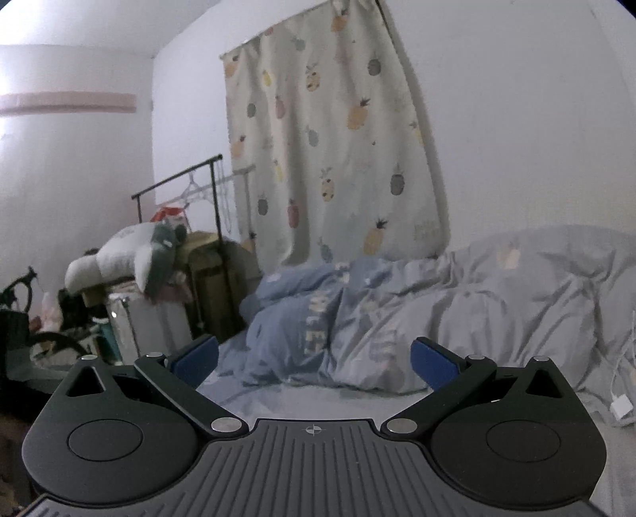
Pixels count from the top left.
Input: Estimate how far from the lens the clothes rack near (179, 175) is. Tell me briefly.
Output: It's 1.71m away.
Input: Estimate how far from the lens the spot at pixel (349, 261) is. Tell me briefly.
Output: I'd say 1.39m.
Input: Q: distance between the spot at pixel (227, 395) and the clothes rack near (179, 175)? Tell me briefly.
Output: Approximately 1.43m.
Input: What distance is the crumpled blue-grey duvet near (417, 302) from the camera at? Tell me briefly.
Output: The depth is 0.89m.
Input: distance from camera to the spot at pixel (414, 172)? Tell me briefly.
Output: The camera is 1.16m from the spot at pixel (414, 172).
Input: How far is the spot at pixel (189, 305) from where the picture was taken? Tell me briefly.
Output: Approximately 1.52m.
Input: Depth estimate for the spot at pixel (235, 79), please. Tell me briefly.
Output: Close to 1.54m.
